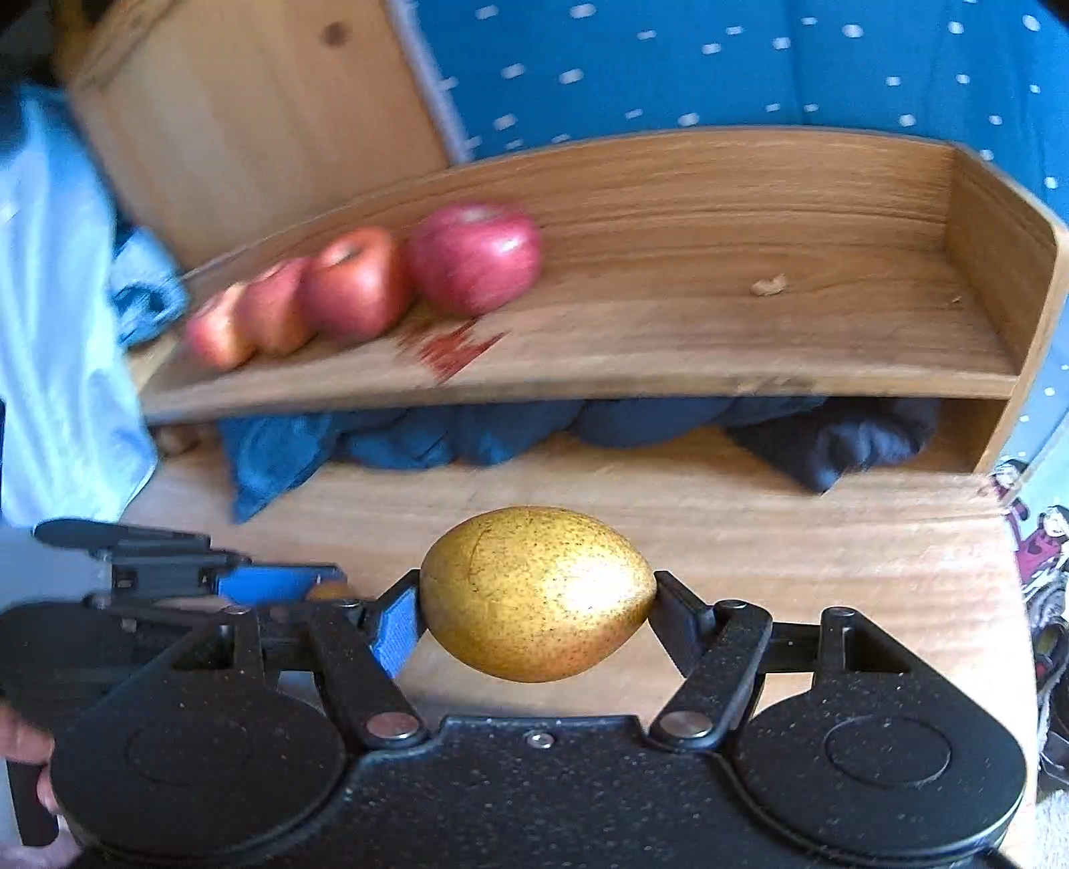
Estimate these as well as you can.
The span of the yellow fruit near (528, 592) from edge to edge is 6.1cm.
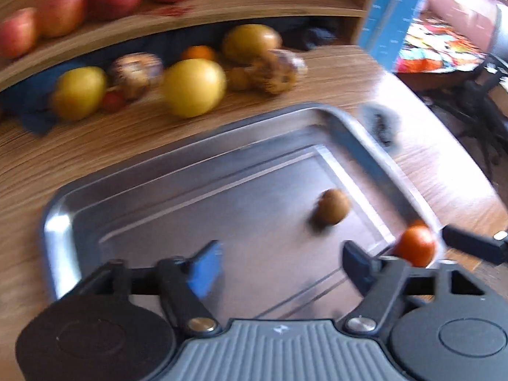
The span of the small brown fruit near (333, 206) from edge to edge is 2.6cm.
